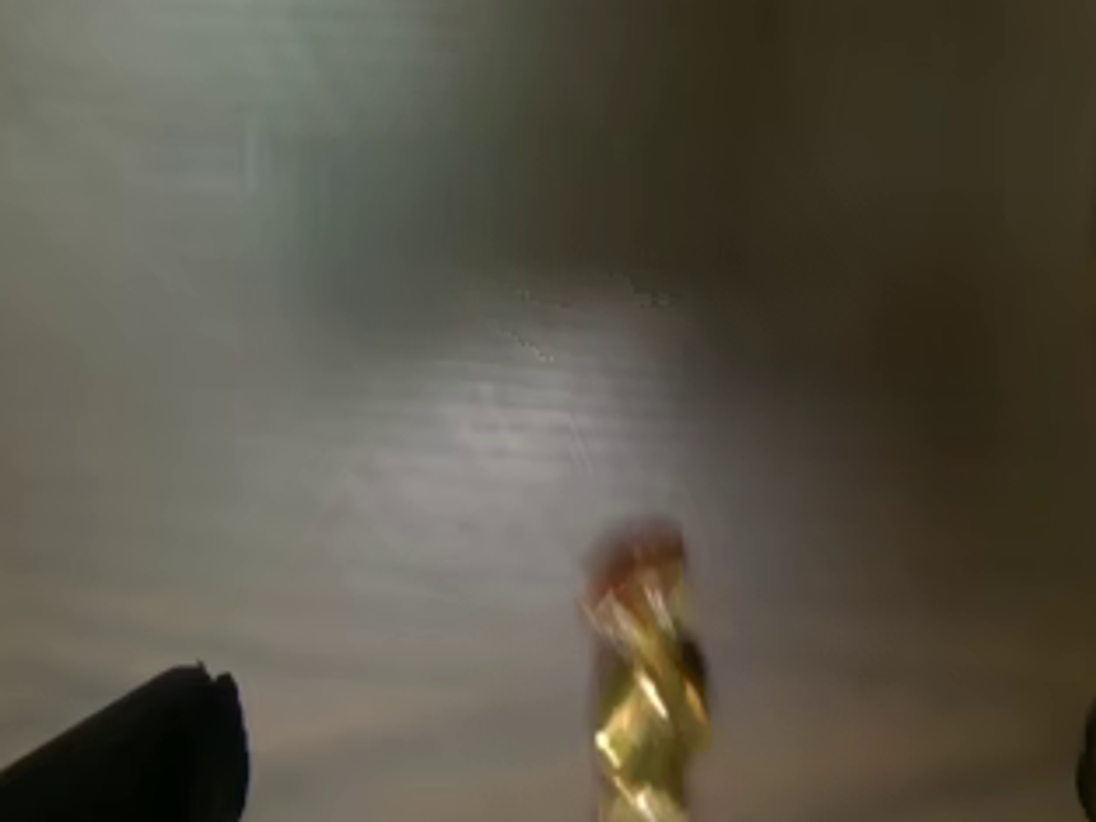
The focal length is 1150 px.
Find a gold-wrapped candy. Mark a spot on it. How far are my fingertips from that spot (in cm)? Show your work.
Where the fingertips would meet: at (680, 681), depth ≈ 9.9 cm
Gold-wrapped candy: at (649, 736), depth ≈ 21.8 cm
Ahead = object depth - fingertip depth = 21.8 - 9.9 = 11.9 cm
Right of the fingertips ≈ -0.5 cm
Down from the fingertips ≈ 4.7 cm
Total distance = sqrt(ahead^2 + right^2 + down^2) = sqrt(11.9^2 + (-0.5)^2 + 4.7^2) = 12.8 cm
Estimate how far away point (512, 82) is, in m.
0.189
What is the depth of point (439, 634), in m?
0.211
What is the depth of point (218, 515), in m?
0.203
